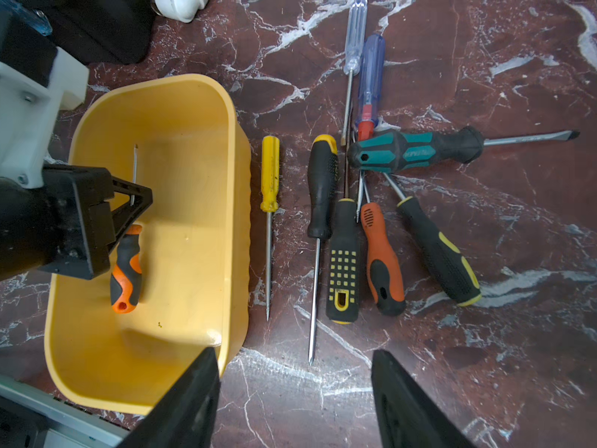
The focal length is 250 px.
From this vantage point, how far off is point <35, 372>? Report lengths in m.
0.278 meters.
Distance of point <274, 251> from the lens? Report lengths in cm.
24.1 centimeters.
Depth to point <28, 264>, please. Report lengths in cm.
14.9 centimeters.
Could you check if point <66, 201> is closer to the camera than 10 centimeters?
No.
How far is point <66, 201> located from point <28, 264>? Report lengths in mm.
41 millimeters.
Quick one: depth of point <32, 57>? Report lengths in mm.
144 millimeters.
